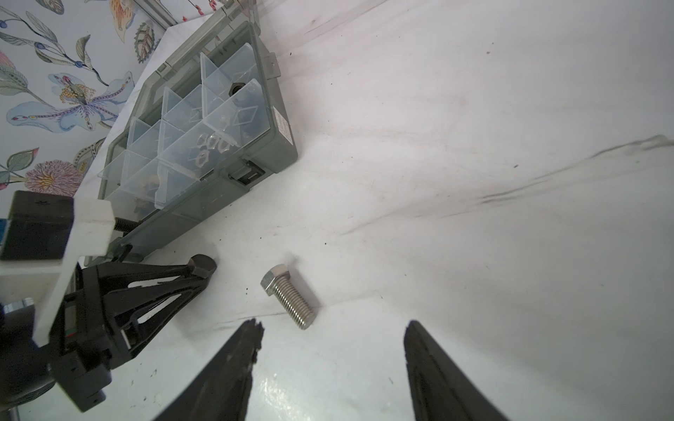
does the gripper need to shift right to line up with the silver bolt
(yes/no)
No
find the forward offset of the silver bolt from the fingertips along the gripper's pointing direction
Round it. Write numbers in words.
Three inches
